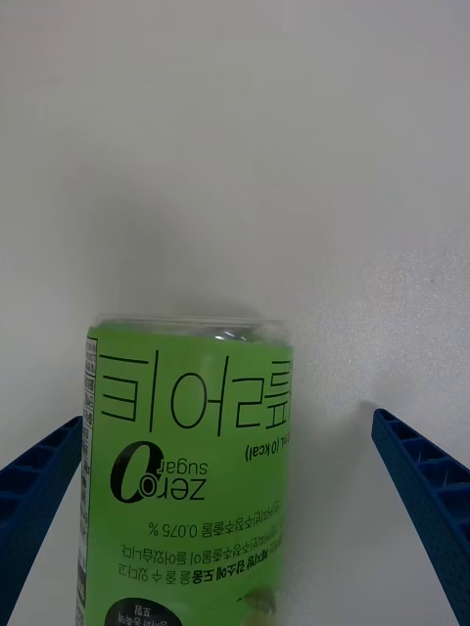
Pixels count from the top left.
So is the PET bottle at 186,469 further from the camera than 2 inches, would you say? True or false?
true
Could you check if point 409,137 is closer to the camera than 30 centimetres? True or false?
true
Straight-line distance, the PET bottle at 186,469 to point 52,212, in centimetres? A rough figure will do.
Just about 13 centimetres.
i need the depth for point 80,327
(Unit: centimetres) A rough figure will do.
Approximately 16 centimetres.
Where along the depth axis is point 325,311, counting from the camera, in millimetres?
Estimated at 145 millimetres.
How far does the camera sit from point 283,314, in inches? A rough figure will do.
About 6 inches.
